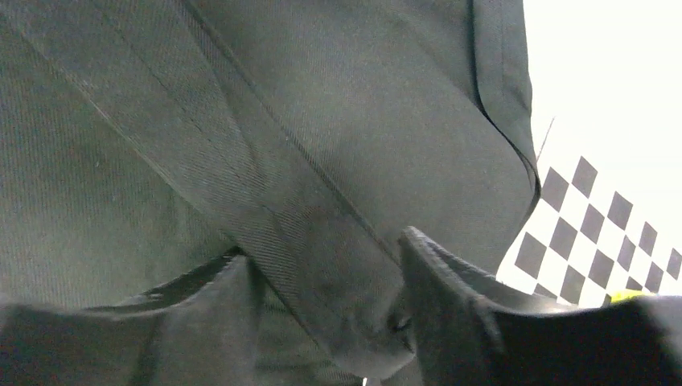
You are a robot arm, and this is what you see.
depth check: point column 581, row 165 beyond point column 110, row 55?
Yes

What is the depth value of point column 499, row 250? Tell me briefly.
The camera is 213 millimeters from point column 499, row 250.

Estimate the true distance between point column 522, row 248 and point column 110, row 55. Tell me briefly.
Straight line: 342 millimeters.

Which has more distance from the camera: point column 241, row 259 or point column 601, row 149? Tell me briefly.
It would be point column 601, row 149.

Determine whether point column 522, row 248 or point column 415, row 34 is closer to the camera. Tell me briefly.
The nearer one is point column 415, row 34.

